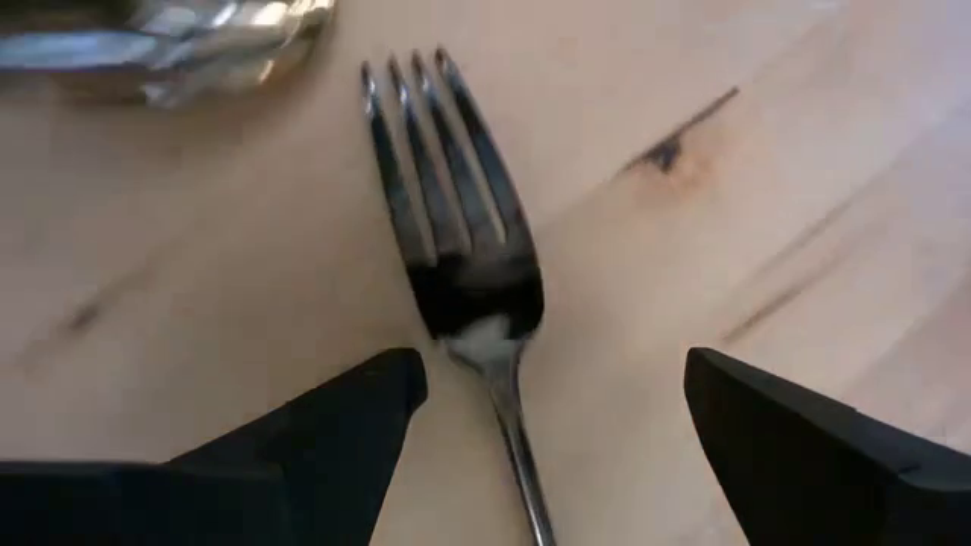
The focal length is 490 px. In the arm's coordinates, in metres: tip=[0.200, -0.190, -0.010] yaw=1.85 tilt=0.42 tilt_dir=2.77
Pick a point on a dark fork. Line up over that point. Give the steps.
Dark fork: at (461, 260)
Where the gripper would land: (535, 363)
Gap right in the image ≈ -0.020 m
Gap up in the image ≈ 0.022 m
Image right, in the arm's axes = (cos(yaw), sin(yaw)) = (cos(1.85), sin(1.85)) = (-0.276, 0.961)
Image up, in the arm's axes = (-sin(yaw), cos(yaw)) = (-0.961, -0.276)
Move = gap right × image right + gap up × image up = -0.020 × (-0.276, 0.961) + 0.022 × (-0.961, -0.276) = (-0.016, -0.025) m
Target = tip + move = (0.200, -0.190) + (-0.016, -0.025) = (0.184, -0.215) m
Distance to move = √((-0.016)² + (-0.025)²) = 0.030 m
Already lined up (within 0.02 m)? 0.030 ≥ 0.02, so no
